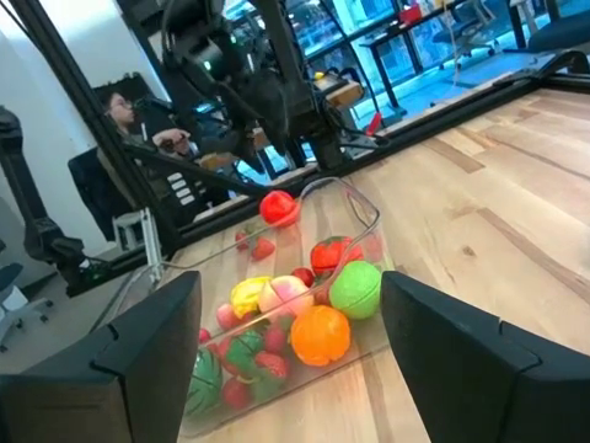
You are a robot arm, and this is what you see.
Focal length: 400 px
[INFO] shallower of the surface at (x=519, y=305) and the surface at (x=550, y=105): The surface at (x=519, y=305)
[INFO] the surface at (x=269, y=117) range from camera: 21.7in
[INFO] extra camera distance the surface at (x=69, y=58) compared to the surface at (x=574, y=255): 12.5in
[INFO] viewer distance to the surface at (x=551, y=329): 11.4in
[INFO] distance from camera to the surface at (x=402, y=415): 10.9in
